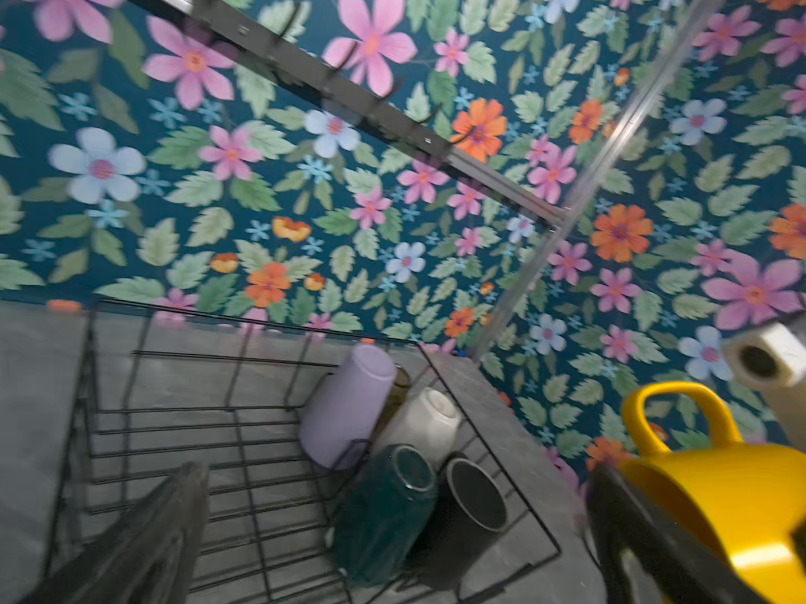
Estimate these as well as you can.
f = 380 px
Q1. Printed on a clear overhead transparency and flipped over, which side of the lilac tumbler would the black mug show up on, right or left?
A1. left

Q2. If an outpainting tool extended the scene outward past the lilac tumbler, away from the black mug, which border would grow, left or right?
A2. left

